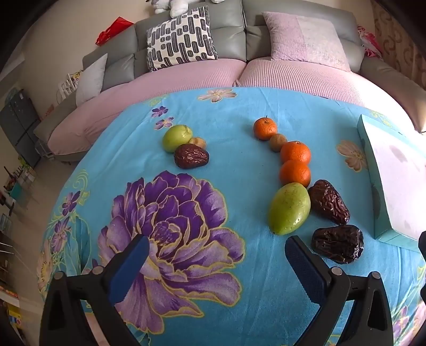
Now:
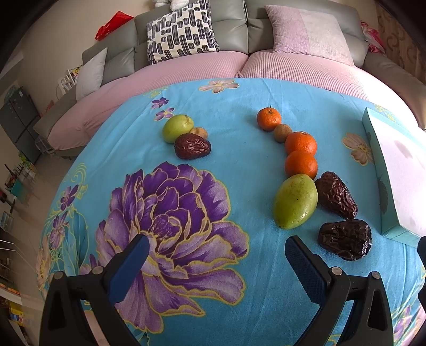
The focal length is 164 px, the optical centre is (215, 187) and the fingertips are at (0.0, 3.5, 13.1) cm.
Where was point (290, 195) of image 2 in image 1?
[284, 202]
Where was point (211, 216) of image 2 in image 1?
[209, 223]
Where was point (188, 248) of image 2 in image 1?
[187, 253]
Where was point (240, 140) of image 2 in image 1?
[237, 149]
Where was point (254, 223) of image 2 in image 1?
[250, 229]
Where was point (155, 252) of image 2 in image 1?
[156, 257]
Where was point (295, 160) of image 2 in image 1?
[289, 169]
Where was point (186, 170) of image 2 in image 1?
[186, 179]
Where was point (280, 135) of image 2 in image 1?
[275, 144]
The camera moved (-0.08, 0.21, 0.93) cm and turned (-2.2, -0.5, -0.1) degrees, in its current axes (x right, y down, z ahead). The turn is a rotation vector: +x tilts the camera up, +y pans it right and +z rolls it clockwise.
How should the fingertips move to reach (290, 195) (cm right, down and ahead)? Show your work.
In image 1: (284, 202)
Lens distortion: small
Without the rotation = (284, 202) rotated by (2.2, 0.5, 0.1) degrees = (285, 196)
Parallax in x = 285 - 290 = -5 px, too small to triangulate
Depth: about 12.3 cm
Right of the camera: about 6.1 cm
Down from the camera: about 0.6 cm
Offset = (right, down, depth) - fingertips = (6.1, 0.6, 12.3) - (0.0, 3.5, 13.1) = (6.1, -2.9, -0.8) cm
Is that point where the fingertips would close? no
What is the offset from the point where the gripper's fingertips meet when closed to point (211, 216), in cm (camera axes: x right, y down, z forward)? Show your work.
In image 1: (209, 223)
Lens distortion: small
Without the rotation = (209, 223) rotated by (2.2, 0.5, 0.1) degrees = (210, 216)
Parallax in x = 210 - 211 = -1 px, too small to triangulate
Depth: about 15.3 cm
Right of the camera: about -0.5 cm
Down from the camera: about 2.8 cm
Offset = (right, down, depth) - fingertips = (-0.5, 2.8, 15.3) - (0.0, 3.5, 13.1) = (-0.5, -0.7, 2.2) cm
Is that point where the fingertips would close? no
